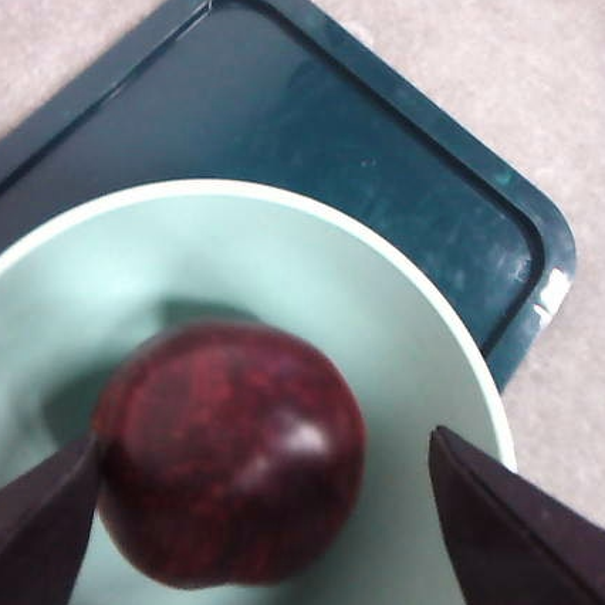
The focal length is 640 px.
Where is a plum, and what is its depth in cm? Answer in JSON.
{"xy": [227, 450], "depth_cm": 11.9}
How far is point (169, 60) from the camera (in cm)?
21.5
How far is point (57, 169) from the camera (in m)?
0.197
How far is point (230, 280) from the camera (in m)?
0.170
